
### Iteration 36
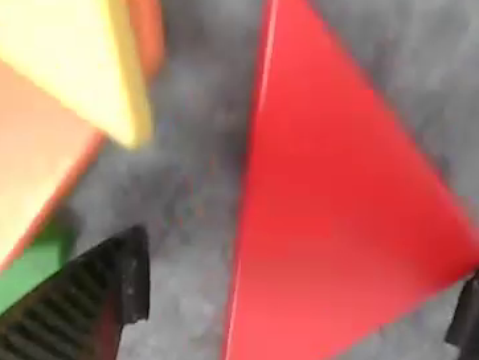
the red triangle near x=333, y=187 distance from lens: 11 cm

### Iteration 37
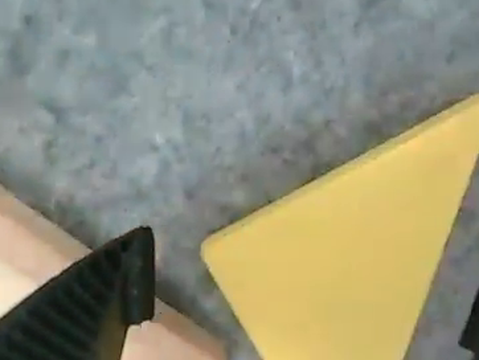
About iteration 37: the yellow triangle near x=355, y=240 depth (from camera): 13 cm

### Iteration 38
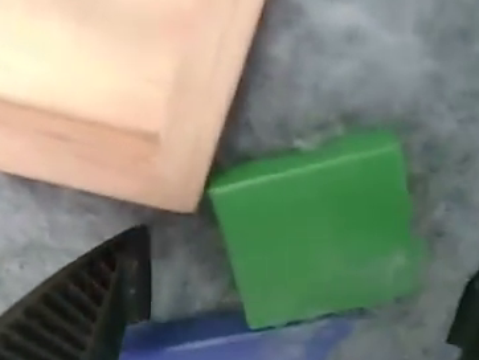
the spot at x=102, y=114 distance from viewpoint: 11 cm
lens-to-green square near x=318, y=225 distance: 12 cm

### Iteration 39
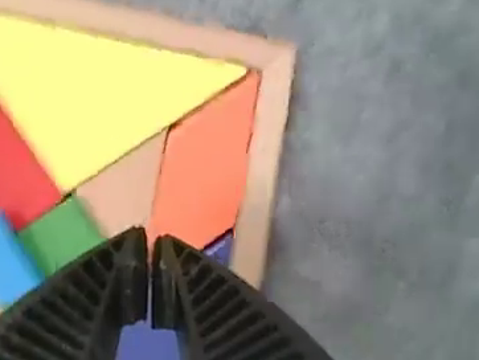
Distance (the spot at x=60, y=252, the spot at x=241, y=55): 8 cm
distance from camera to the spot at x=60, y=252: 18 cm

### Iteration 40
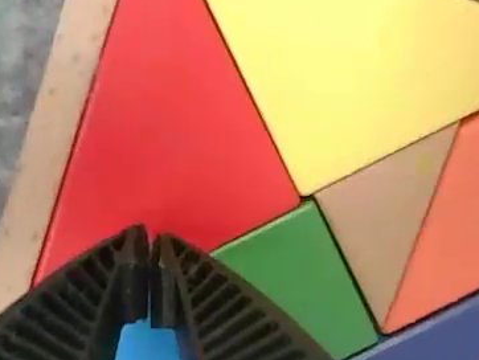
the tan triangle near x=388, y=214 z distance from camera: 14 cm
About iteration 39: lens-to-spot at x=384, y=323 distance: 21 cm
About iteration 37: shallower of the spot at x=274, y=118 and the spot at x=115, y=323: the spot at x=115, y=323
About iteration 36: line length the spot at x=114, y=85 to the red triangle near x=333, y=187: 4 cm
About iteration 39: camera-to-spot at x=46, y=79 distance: 18 cm
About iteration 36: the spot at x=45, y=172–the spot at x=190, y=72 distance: 3 cm
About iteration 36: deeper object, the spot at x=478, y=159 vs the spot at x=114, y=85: the spot at x=478, y=159
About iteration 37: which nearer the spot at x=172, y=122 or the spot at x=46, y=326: the spot at x=46, y=326
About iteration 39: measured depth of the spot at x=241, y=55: 19 cm
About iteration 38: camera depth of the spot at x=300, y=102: 11 cm
